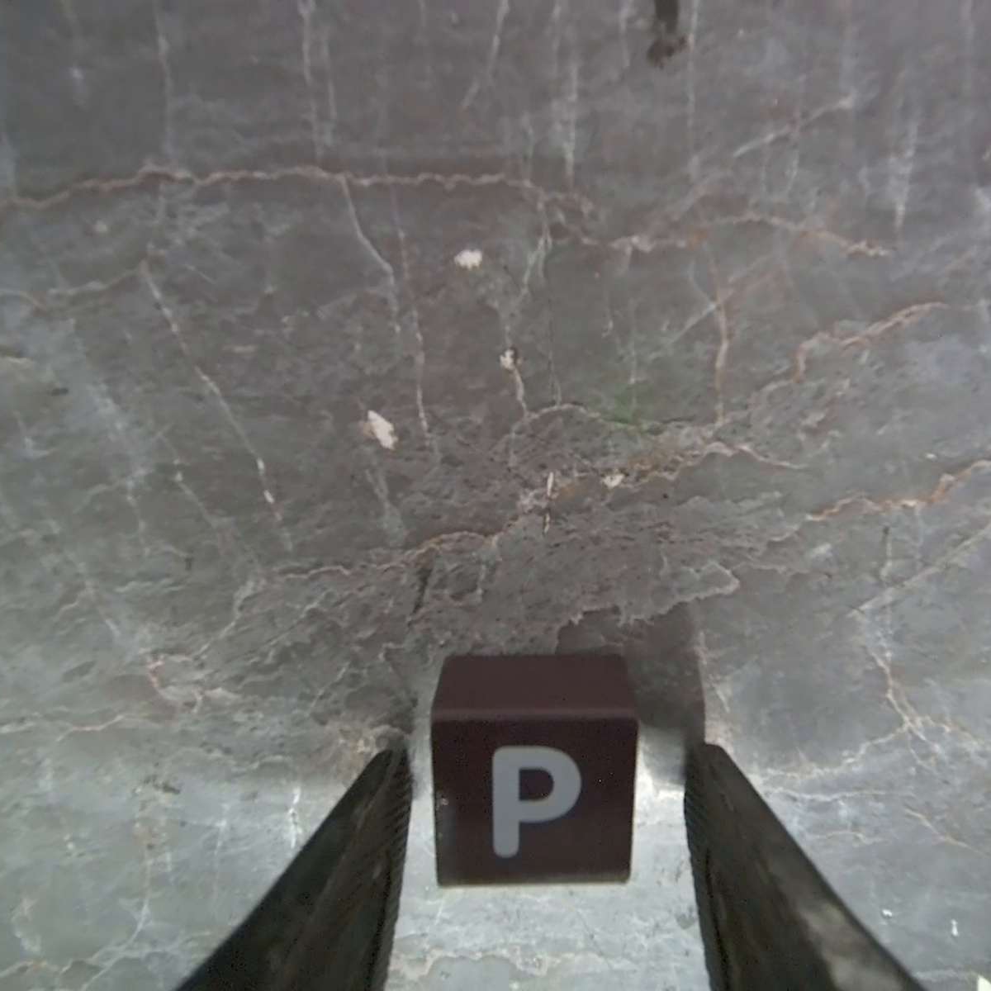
Width of the block @ 534,720 please. No need to be exact.
Approximately 29 mm

